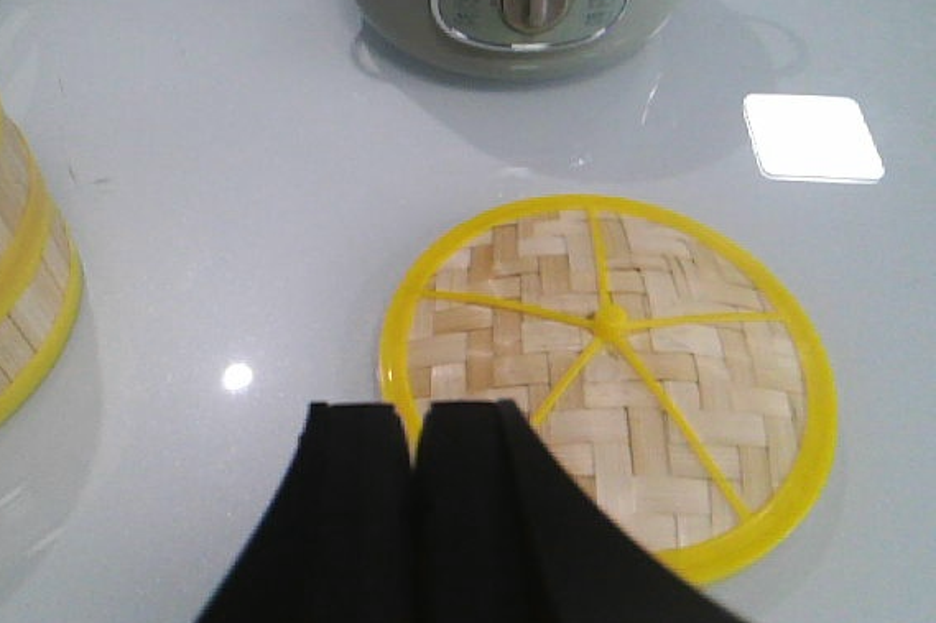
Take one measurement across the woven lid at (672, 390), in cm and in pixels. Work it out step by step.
Physical size ≈ 21.7 cm
Opposite edges: (417, 260), (827, 470)
Apparent size = sqrt((827 - 417)^2 + (470 - 260)^2) = 461 px
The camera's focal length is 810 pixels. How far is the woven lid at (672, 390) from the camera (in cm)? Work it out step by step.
Depth = focal length * physical size / apparent size = 810 * 21.7 / 461 = 38.1 cm
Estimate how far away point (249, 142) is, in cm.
53.1
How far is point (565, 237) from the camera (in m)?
0.441
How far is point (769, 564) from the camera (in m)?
0.356
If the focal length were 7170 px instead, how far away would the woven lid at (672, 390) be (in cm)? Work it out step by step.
Depth = focal length * physical size / apparent size = 7170 * 21.7 / 461 = 337.5 cm
